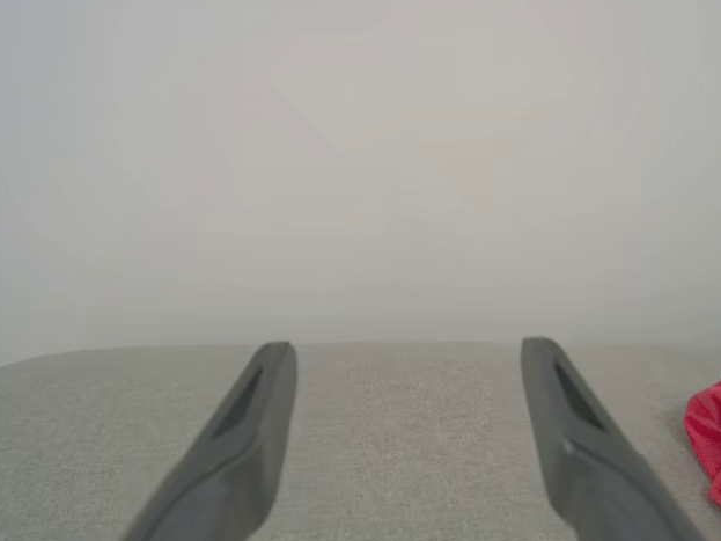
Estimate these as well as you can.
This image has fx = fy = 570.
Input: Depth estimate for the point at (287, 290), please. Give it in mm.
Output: 668 millimeters
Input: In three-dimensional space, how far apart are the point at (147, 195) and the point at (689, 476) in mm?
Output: 542 millimeters
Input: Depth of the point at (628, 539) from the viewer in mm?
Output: 63 millimeters
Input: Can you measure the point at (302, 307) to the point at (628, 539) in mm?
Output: 625 millimeters
